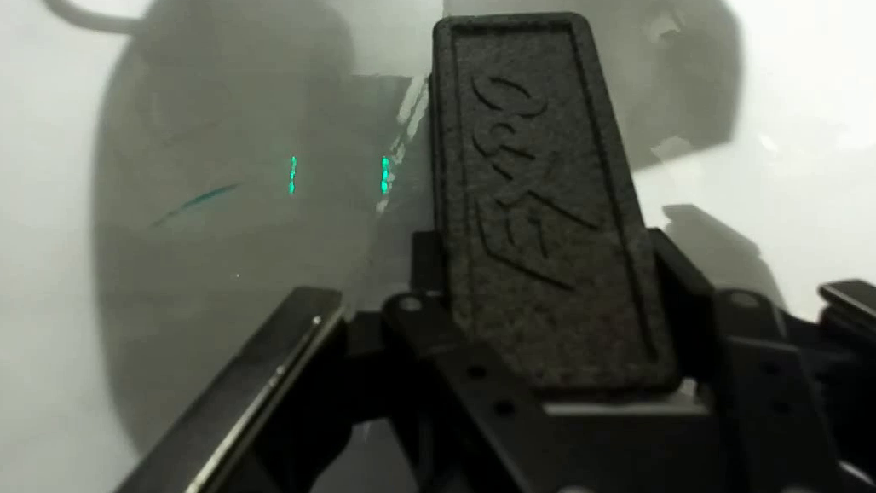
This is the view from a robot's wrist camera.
What width must the gripper clear to close on the black eraser?
Answer:
4.9 centimetres
